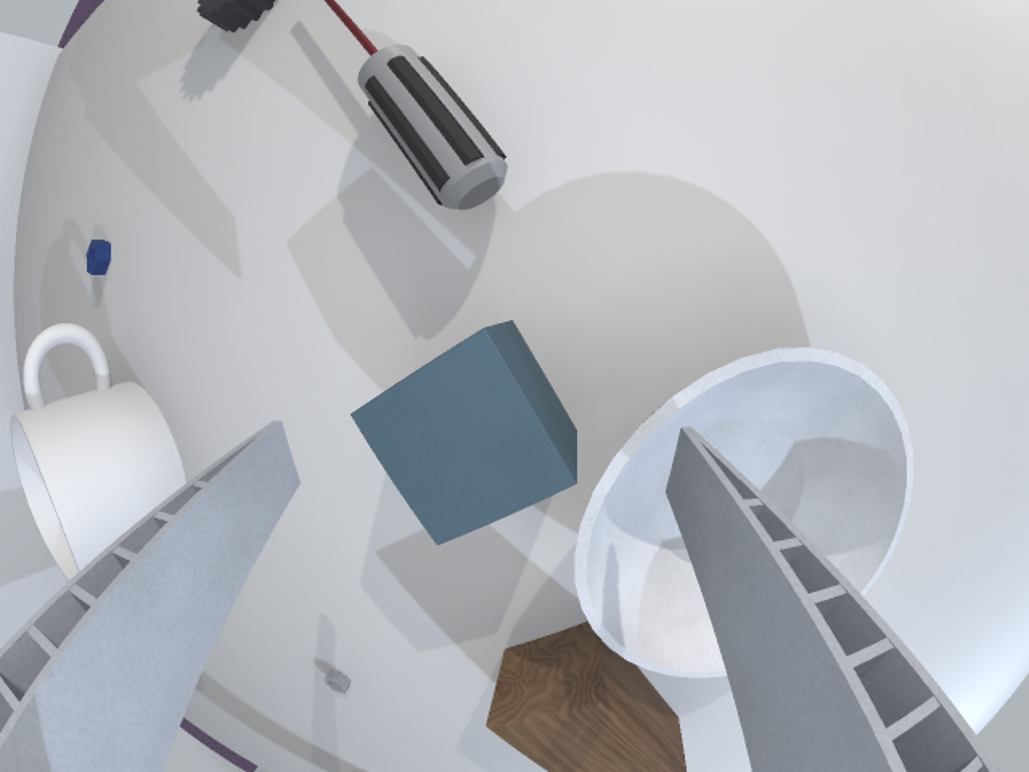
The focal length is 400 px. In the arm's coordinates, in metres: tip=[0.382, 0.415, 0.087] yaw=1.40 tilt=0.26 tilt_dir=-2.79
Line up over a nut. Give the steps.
Nut: at (336, 681)
Where the gripper would land: (474, 459)
Gap right in the image ≈ -0.089 m
Gap up in the image ≈ -0.152 m
Image right, in the arm's axes = (cos(yaw), sin(yaw)) = (cos(1.40), sin(1.40)) = (0.170, 0.985)
Image up, in the arm's axes = (-sin(yaw), cos(yaw)) = (-0.985, 0.170)
Move = gap right × image right + gap up × image up = -0.089 × (0.170, 0.985) + (-0.152) × (-0.985, 0.170) = (0.135, -0.114) m
New position = tip + move = (0.382, 0.415) + (0.135, -0.114) = (0.517, 0.301) m
Length of the move = √(0.135² + (-0.114)²) = 0.177 m
Lined up already (within 0.02 m)? 0.177 ≥ 0.02, so no
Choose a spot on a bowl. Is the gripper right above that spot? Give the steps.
Bowl: at (790, 449)
Where the gripper would land: (474, 459)
Gap right in the image ≈ 0.092 m
Gap up in the image ≈ -0.008 m (as if seen from straight overhead; perspective puts the point's pixel above the landing spot)
Image right, in the arm's axes = (cos(yaw), sin(yaw)) = (cos(1.40), sin(1.40)) = (0.170, 0.985)
Image up, in the arm's axes = (-sin(yaw), cos(yaw)) = (-0.985, 0.170)
Move = gap right × image right + gap up × image up = 0.092 × (0.170, 0.985) + (-0.008) × (-0.985, 0.170) = (0.024, 0.089) m
New position = tip + move = (0.382, 0.415) + (0.024, 0.089) = (0.406, 0.504) m
Length of the move = √(0.024² + 0.089²) = 0.092 m
Lined up (within 0.02 m)? 0.092 ≥ 0.02, so no
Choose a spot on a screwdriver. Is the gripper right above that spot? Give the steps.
Screwdriver: at (430, 124)
Where the gripper would land: (474, 459)
Gap right in the image ≈ -0.016 m
Gap up in the image ≈ 0.080 m
Image right, in the arm's axes = (cos(yaw), sin(yaw)) = (cos(1.40), sin(1.40)) = (0.170, 0.985)
Image up, in the arm's axes = (-sin(yaw), cos(yaw)) = (-0.985, 0.170)
Move = gap right × image right + gap up × image up = -0.016 × (0.170, 0.985) + 0.080 × (-0.985, 0.170) = (-0.082, -0.002) m
New position = tip + move = (0.382, 0.415) + (-0.082, -0.002) = (0.300, 0.413) m
Length of the move = √((-0.082)² + (-0.002)²) = 0.082 m
Lined up (within 0.02 m)? 0.082 ≥ 0.02, so no
